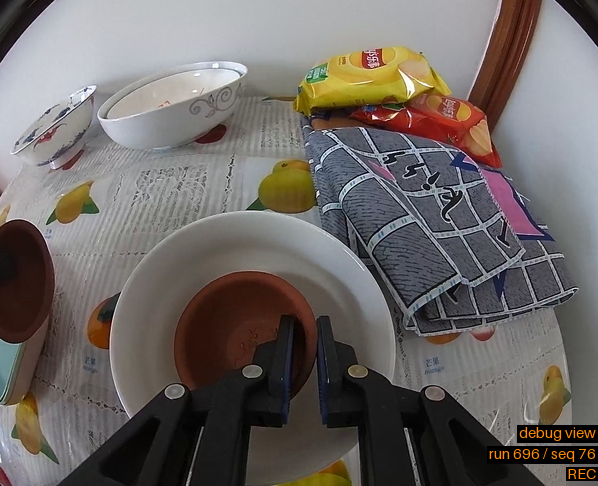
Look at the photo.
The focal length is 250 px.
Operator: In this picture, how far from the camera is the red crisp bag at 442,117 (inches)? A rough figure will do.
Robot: approx. 10 inches
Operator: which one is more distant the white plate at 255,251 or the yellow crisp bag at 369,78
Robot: the yellow crisp bag
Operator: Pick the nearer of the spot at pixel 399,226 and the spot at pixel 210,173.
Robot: the spot at pixel 399,226
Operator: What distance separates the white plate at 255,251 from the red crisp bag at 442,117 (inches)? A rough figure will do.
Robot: approx. 11 inches
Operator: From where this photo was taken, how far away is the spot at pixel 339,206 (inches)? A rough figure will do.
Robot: approx. 7 inches
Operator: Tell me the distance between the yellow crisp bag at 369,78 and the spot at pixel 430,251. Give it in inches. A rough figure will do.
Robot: approx. 9 inches
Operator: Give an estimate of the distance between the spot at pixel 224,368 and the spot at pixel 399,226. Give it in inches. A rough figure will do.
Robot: approx. 5 inches
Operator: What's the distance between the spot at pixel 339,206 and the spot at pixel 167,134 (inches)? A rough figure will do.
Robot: approx. 7 inches
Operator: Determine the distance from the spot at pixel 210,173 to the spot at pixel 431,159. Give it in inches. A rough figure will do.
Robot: approx. 8 inches
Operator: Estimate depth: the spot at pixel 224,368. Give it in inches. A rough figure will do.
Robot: approx. 4 inches
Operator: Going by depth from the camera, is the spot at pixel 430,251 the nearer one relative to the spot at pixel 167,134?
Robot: yes
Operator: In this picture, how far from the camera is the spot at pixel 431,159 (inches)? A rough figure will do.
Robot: approx. 8 inches
